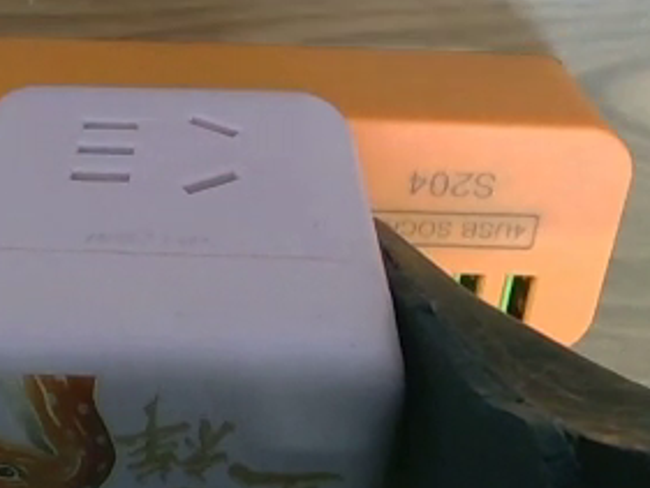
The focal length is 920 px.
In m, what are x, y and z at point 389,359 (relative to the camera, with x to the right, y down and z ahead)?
(0.006, 0.012, 0.100)

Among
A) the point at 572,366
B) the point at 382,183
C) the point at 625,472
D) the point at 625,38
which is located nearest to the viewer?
the point at 625,472

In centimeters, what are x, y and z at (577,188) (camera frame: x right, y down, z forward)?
(4.2, -1.0, 15.9)

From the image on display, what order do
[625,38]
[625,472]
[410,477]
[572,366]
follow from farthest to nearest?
[625,38]
[410,477]
[572,366]
[625,472]

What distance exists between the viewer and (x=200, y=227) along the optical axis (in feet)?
0.353

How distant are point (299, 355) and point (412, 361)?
0.061ft

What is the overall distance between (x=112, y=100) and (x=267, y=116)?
22 mm

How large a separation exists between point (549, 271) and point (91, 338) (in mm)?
99

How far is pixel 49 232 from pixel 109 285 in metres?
0.012

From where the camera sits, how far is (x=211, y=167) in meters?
0.117

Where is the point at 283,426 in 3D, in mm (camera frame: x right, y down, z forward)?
(-5, 19, 99)

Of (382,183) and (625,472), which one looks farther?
(382,183)

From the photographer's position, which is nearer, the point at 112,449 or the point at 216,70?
the point at 112,449

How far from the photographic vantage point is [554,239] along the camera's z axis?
16.5 cm

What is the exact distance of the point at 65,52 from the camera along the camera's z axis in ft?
0.532

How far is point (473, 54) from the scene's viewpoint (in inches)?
6.99

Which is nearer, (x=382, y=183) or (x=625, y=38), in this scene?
(x=382, y=183)

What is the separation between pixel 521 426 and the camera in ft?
0.251

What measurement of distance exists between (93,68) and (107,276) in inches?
2.79

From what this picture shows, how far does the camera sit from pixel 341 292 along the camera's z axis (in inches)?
4.06

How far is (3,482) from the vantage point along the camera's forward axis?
0.325 feet

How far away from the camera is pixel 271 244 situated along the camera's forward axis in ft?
0.352
